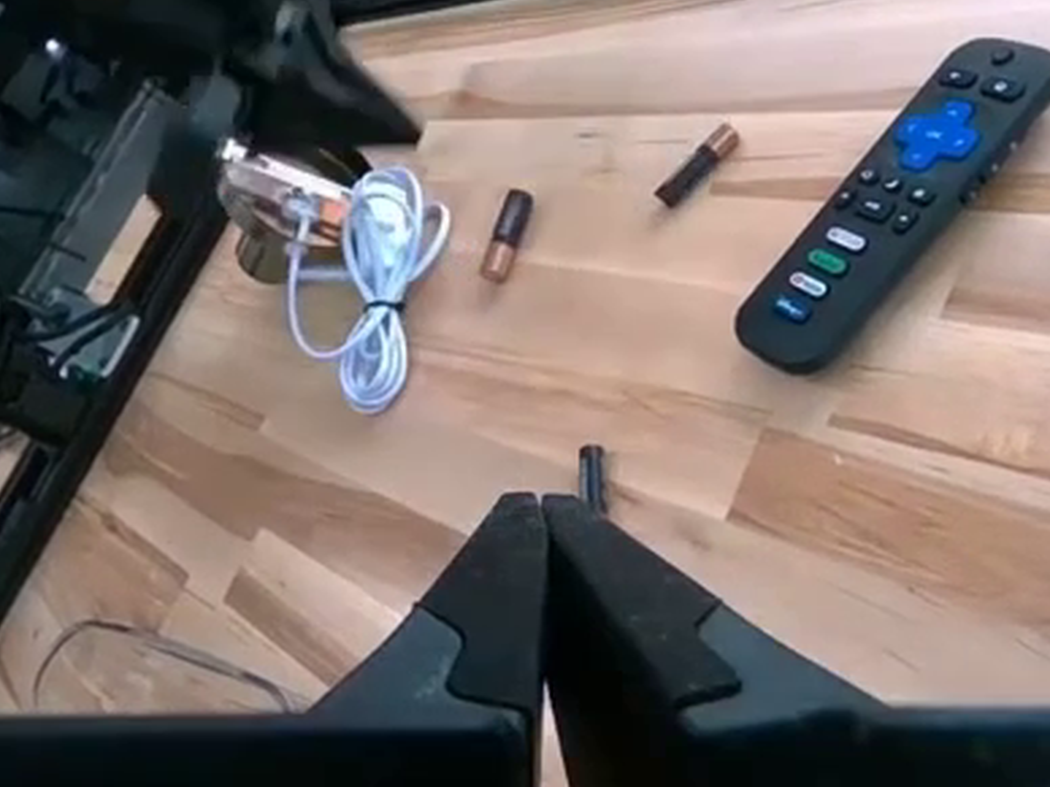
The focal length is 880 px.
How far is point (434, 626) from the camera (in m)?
0.070
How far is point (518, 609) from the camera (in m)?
0.073
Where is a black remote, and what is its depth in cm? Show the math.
Position in the image: (945, 147)
Opposite edges: (760, 359), (1032, 46)
Apparent size = √((1032 - 760)² + (359 - 46)²) = 415 px
True size ≈ 14.3 cm
Depth = focal length × true size / apparent size = 880 × 14.3 / 415 = 30.3 cm
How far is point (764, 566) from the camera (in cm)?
30.1
